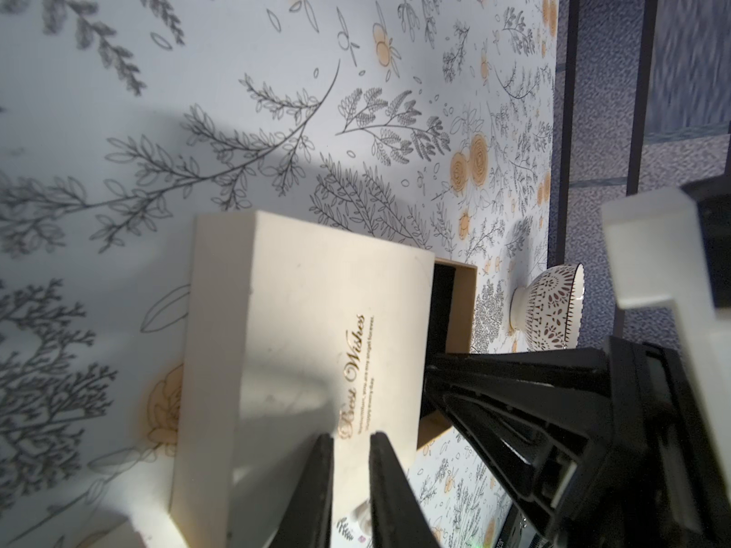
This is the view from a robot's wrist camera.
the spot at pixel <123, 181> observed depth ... 3.1 in
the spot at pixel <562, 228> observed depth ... 21.7 in
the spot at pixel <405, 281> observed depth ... 4.7 in
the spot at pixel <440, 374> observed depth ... 6.6 in
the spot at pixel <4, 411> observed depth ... 2.5 in
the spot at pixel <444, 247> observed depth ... 9.0 in
